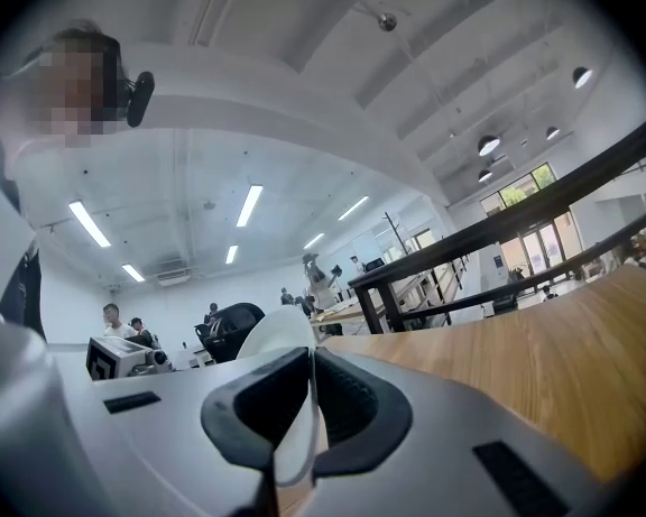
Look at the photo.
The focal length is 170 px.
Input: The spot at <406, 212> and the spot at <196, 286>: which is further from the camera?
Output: The spot at <406, 212>.
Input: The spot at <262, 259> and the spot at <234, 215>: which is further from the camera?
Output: The spot at <262, 259>.
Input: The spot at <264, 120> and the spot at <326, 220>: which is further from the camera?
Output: The spot at <326, 220>.
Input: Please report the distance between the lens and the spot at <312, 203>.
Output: 5.54 meters.
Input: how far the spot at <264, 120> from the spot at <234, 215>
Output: 3.76 meters.
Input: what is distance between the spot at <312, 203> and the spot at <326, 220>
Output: 1.45 meters.
